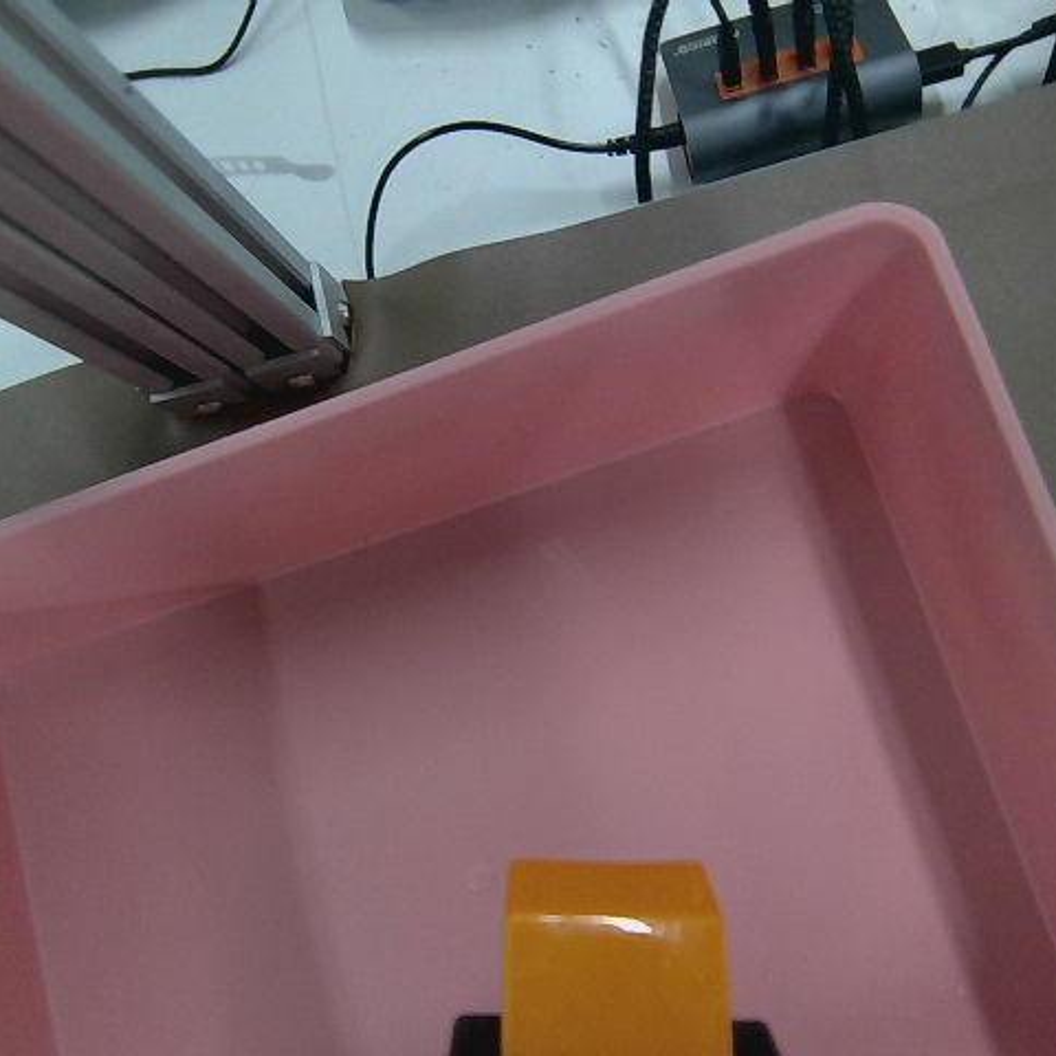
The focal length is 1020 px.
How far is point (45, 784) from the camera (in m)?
0.341
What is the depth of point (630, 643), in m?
0.311
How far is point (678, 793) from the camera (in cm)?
30.2
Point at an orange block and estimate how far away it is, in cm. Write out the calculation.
Pixel: (617, 947)
Edges: (507, 958), (724, 958)
Size in pixels = 724 − 507 = 217 px
Real size ≈ 2.8 cm
Depth = focal length × real size ÷ size in pixels = 1020 × 2.8 ÷ 217 = 13.2 cm
